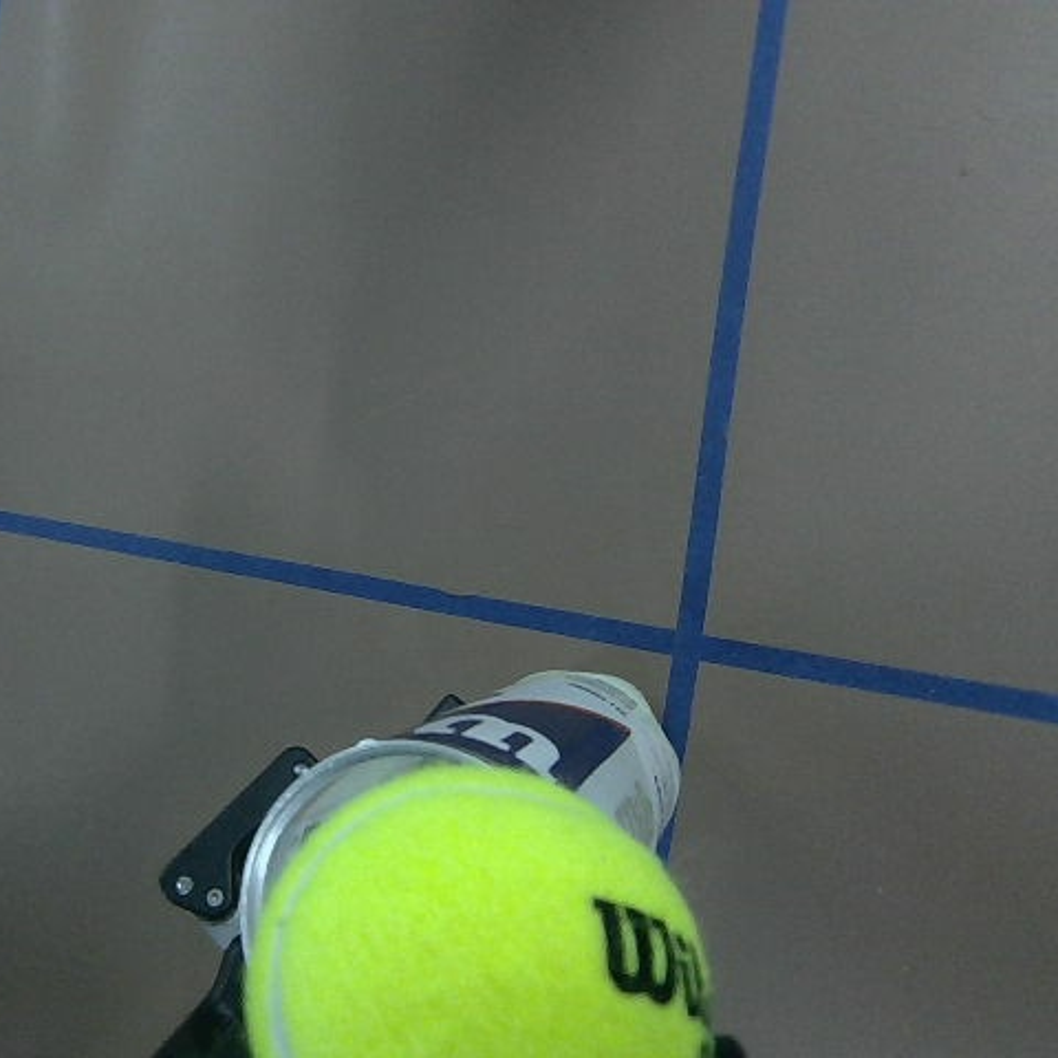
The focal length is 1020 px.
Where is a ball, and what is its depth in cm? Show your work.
Location: (468, 913)
Opposite edges: (265, 911), (688, 911)
Span in the image = 688 − 265 = 423 px
Actual span ≈ 5.6 cm
Distance = focal length × actual span ÷ span in the image = 1020 × 5.6 ÷ 423 = 13.5 cm
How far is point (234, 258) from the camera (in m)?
0.478
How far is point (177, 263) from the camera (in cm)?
48.9
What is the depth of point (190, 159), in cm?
49.0
